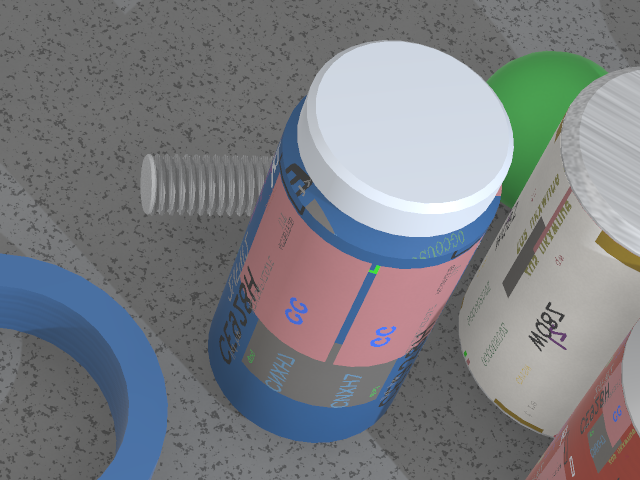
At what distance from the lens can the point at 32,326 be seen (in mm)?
629

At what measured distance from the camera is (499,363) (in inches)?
25.29

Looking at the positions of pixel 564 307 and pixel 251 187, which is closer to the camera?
pixel 564 307

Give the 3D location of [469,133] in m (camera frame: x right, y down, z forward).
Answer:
(0.040, -0.029, 0.547)

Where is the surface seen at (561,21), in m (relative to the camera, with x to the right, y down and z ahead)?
(0.090, -0.082, 0.761)

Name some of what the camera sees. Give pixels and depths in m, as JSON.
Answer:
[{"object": "jar", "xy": [358, 238], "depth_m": 0.542}]

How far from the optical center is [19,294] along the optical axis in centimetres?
61.6

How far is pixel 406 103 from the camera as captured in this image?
0.548 meters

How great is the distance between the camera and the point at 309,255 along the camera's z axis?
1.824 ft

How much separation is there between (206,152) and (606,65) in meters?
0.163

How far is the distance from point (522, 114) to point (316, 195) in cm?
14.2

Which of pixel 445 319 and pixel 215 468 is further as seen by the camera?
pixel 445 319

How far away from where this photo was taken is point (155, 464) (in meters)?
0.591

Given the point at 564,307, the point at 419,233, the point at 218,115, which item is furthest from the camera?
the point at 218,115

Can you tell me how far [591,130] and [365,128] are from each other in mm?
81

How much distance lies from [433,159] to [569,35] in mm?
234

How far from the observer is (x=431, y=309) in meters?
0.578

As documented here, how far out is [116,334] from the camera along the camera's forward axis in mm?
612
